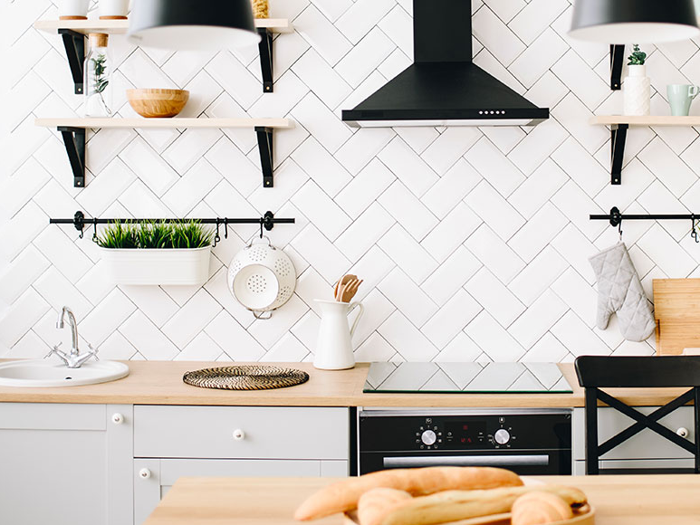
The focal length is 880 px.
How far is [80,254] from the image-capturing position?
133 inches

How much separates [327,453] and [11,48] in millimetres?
1904

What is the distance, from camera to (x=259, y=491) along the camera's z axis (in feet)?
5.44

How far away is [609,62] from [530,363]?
1.14 metres

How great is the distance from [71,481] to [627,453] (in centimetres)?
173

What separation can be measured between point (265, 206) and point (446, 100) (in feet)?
2.78

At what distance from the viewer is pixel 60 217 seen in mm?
3375

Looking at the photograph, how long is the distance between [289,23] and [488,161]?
847 millimetres

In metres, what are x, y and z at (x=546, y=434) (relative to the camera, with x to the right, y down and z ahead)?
(0.60, 0.52, 2.64)

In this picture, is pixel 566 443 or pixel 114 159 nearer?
pixel 566 443

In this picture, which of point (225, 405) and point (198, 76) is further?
point (198, 76)

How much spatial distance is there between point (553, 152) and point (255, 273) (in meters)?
1.16

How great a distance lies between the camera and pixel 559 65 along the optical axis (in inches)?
123

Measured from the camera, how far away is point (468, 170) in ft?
10.4

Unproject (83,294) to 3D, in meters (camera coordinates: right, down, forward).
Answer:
(-0.97, 0.12, 3.38)

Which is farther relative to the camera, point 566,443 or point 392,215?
point 392,215

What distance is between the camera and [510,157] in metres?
3.16

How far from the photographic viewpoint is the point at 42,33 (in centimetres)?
335

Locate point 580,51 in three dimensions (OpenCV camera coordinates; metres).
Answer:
(0.84, -0.77, 3.12)

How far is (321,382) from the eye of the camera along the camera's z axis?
2932 mm

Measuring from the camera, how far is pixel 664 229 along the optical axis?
3.13 m
